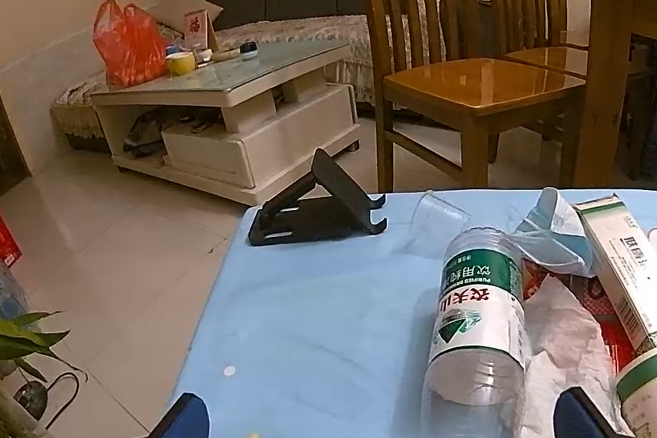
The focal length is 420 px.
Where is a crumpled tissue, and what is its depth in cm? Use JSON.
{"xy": [563, 354], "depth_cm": 26.7}
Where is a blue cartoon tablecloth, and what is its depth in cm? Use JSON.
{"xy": [306, 354], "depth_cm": 31.9}
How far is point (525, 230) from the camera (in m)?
0.35
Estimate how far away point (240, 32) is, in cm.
231.6
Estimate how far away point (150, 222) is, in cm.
141.3
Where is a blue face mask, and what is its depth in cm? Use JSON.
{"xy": [554, 236], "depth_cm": 31.1}
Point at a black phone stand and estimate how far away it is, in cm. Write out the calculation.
Pixel: (315, 206)
Edges: (312, 160), (318, 242)
Size in pixels = sqrt((318 - 312)**2 + (242 - 160)**2) = 82 px
Real size ~ 8.5 cm
Distance = focal length * real size / size in pixels = 420 * 8.5 / 82 = 43.5 cm
